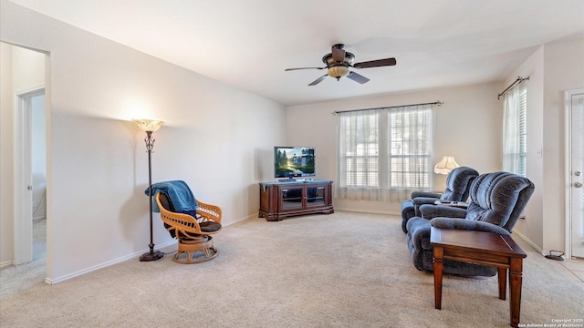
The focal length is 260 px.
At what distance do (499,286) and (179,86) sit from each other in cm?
437

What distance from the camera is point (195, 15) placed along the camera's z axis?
2.43 meters

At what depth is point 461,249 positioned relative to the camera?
184 cm

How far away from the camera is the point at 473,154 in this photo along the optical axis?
4832 millimetres

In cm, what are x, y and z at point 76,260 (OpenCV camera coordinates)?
(-223, 99, 263)

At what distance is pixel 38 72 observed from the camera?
2.79 m

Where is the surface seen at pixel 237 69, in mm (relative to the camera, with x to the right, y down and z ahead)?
(-831, -1445, 3902)

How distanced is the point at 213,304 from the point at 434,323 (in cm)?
169

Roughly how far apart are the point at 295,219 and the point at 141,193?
111 inches

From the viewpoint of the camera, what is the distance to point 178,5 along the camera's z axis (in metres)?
2.27

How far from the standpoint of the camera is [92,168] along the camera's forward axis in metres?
2.78

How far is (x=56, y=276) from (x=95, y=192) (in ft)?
2.80

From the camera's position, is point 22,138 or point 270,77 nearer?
point 22,138

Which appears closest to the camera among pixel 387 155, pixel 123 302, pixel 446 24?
pixel 123 302

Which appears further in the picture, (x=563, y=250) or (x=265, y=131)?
(x=265, y=131)

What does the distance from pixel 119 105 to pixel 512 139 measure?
18.7ft

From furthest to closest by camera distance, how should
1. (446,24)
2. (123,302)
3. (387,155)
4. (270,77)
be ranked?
(387,155) → (270,77) → (446,24) → (123,302)

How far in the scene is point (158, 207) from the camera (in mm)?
2990

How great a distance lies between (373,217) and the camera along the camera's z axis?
520cm

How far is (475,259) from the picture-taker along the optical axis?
1.81m

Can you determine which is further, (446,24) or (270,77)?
(270,77)

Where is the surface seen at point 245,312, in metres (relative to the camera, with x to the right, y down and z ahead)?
(-0.37, 1.16, 1.99)

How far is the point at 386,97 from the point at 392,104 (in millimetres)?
201
